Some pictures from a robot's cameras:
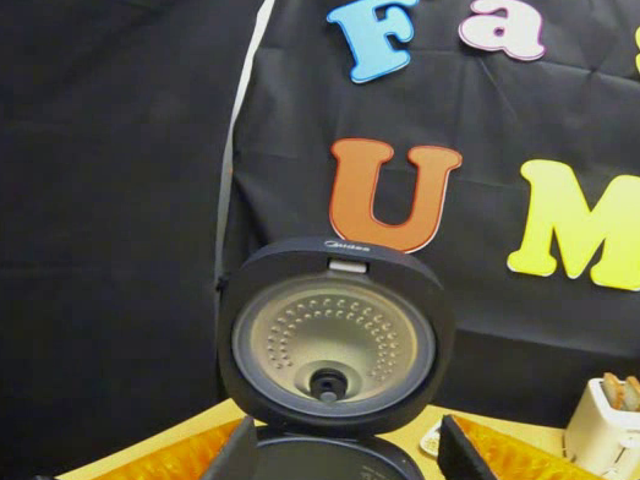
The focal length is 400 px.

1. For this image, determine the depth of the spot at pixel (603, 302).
0.697m
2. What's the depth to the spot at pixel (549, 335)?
0.747m
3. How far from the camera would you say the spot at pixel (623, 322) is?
0.672m
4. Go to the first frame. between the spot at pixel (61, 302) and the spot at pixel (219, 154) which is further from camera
The spot at pixel (219, 154)
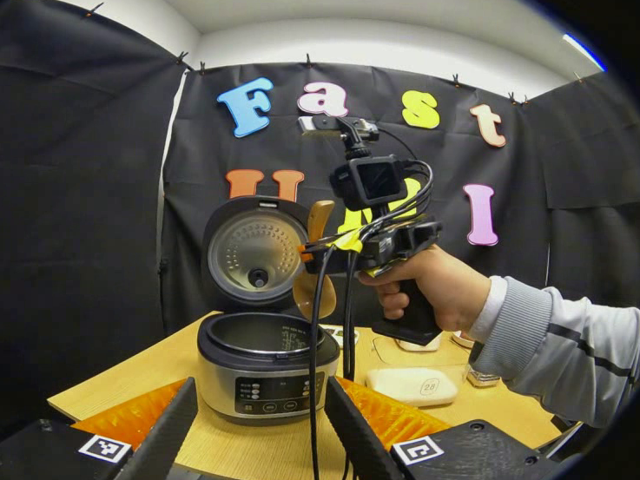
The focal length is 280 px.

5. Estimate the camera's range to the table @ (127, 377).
0.370m
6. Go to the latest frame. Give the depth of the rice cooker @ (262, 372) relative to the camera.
0.316m
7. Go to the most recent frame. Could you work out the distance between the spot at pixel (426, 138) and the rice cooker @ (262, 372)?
1.198m
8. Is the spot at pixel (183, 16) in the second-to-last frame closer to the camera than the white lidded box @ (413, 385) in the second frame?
No
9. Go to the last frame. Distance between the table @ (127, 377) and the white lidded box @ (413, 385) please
0.549m
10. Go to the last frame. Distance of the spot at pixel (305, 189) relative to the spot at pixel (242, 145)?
0.357m
